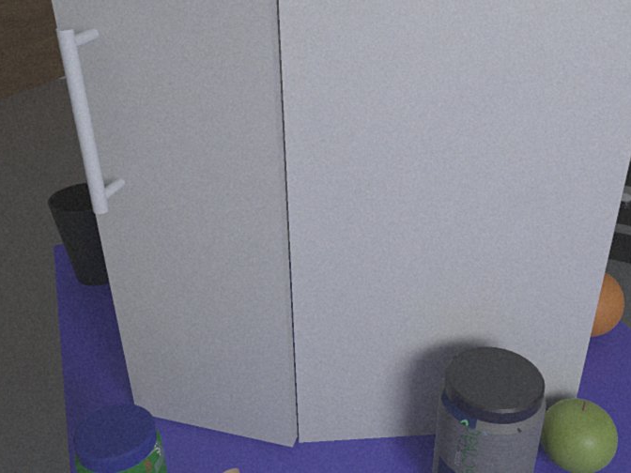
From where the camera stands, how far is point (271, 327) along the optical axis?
0.569 m

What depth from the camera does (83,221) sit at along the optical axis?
2.688 ft

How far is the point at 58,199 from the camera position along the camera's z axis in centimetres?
86.1

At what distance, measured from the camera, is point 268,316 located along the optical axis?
1.853ft

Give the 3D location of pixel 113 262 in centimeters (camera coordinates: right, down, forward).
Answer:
(-17.1, 2.2, 58.8)

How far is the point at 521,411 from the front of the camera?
49.9cm

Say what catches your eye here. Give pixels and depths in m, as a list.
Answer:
- jar (489, 413): 0.500 m

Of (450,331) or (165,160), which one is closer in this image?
(165,160)

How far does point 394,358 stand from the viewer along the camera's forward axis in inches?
23.51

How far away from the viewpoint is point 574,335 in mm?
595

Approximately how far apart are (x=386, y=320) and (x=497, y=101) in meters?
0.202

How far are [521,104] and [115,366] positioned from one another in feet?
1.641

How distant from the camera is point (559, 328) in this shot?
0.590 m

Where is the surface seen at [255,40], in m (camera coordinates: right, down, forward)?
(-0.039, -0.128, 0.451)

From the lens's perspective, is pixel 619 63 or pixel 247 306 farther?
pixel 247 306

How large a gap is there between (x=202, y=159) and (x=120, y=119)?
0.223 feet

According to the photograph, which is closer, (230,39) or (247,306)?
(230,39)

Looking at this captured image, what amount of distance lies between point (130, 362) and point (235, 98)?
0.295m
